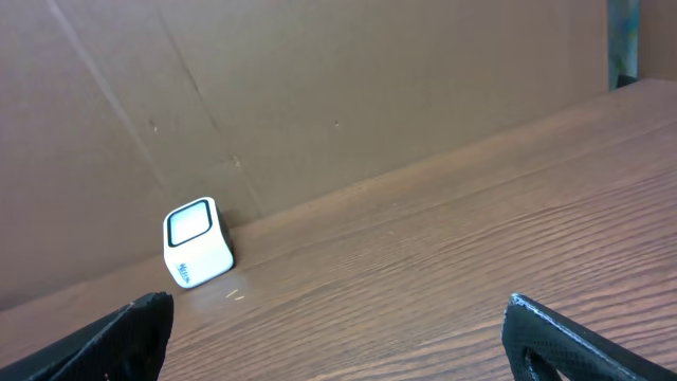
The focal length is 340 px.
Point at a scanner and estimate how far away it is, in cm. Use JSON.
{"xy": [196, 255], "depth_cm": 51.0}
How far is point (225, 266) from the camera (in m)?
0.53
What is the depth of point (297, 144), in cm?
62.4
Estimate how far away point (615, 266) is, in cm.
29.6
